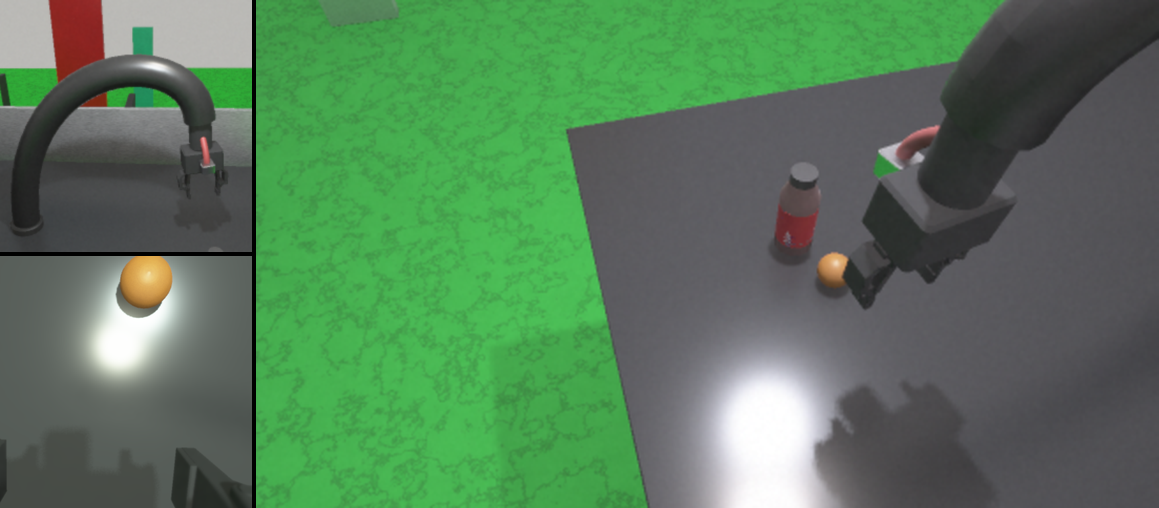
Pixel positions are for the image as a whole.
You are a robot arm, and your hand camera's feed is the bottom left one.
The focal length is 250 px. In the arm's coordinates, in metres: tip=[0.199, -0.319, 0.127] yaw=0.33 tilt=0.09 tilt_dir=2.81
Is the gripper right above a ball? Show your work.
Ball: at (146, 281)
Where the gripper would land: (103, 406)
Error right in the picture ≈ 0.026 m
Error up in the picture ≈ 0.099 m
Picture right, in the arm's axes = (cos(yaw), sin(yaw)) = (cos(0.33), sin(0.33)) = (0.946, 0.324)
Picture up, in the arm's axes = (-sin(yaw), cos(yaw)) = (-0.324, 0.946)
Move = error right × picture right + error up × picture up = 0.026 × (0.946, 0.324) + 0.099 × (-0.324, 0.946) = (-0.007, 0.102) m
New position = tip + move = (0.199, -0.319) + (-0.007, 0.102) = (0.192, -0.217) m
Length of the move = √((-0.007)² + 0.102²) = 0.102 m
Lined up (within 0.02 m)? 0.102 ≥ 0.02, so no
